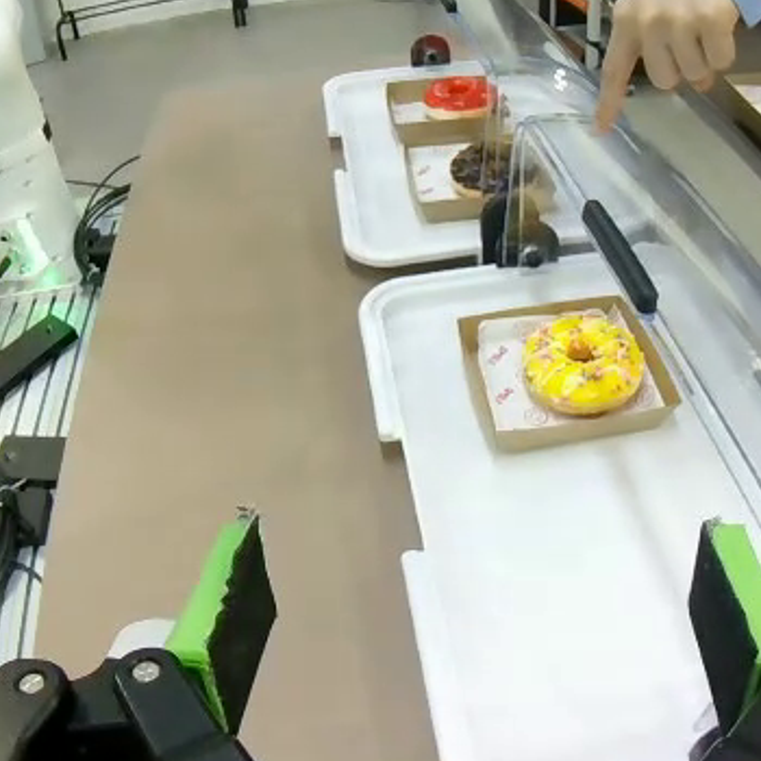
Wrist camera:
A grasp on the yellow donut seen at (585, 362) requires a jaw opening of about 9.0 centimeters.
